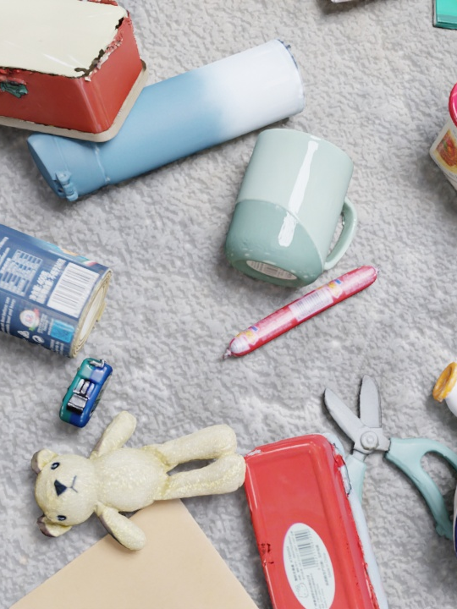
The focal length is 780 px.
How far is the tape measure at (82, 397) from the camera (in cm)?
58.5
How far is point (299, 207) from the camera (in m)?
0.590
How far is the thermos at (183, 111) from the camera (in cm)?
62.6
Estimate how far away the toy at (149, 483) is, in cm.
57.7
